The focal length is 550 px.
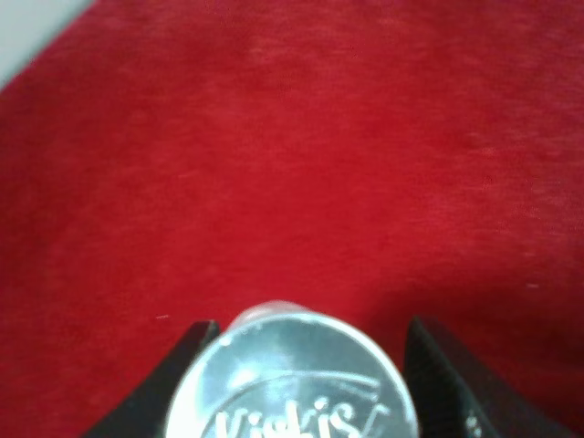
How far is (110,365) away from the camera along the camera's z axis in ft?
0.702

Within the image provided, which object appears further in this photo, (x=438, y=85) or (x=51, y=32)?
(x=51, y=32)

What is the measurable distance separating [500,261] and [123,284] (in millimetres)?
146

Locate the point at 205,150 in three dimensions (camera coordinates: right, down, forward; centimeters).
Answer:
(-3.7, -2.9, 24.3)

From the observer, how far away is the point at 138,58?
0.873 feet

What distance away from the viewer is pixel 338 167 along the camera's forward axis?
0.229 meters

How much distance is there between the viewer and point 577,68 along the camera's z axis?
22.6 cm

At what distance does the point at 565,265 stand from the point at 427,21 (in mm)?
120

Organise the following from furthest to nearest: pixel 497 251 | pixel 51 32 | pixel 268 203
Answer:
pixel 51 32, pixel 268 203, pixel 497 251

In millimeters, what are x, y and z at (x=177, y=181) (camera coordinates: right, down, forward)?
(-49, -15, 240)

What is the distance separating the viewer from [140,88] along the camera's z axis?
0.853 ft

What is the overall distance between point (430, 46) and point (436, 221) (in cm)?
8.1

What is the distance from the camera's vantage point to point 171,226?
0.232 meters

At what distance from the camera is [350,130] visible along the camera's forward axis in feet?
0.768

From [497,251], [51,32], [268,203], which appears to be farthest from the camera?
[51,32]

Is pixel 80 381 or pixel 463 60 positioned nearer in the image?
pixel 80 381

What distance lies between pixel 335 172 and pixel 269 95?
4.9cm

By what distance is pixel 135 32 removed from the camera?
0.272 meters

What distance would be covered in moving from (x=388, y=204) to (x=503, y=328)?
2.41 inches

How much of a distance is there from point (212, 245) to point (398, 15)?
13.2 cm

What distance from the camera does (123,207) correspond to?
239 millimetres

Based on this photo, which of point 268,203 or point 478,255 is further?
point 268,203

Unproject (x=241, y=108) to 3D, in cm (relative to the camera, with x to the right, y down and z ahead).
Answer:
(-2.2, -4.8, 24.7)
